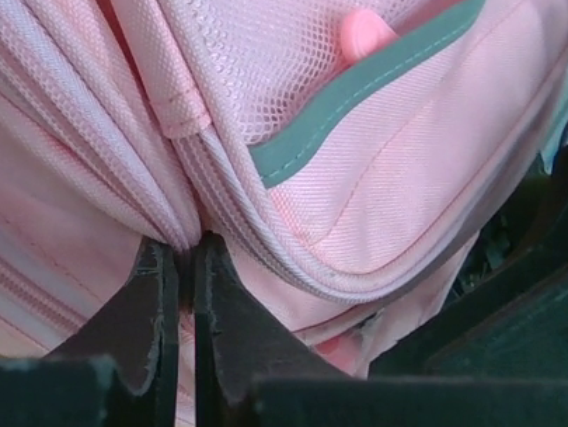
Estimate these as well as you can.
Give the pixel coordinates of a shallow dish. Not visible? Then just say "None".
None
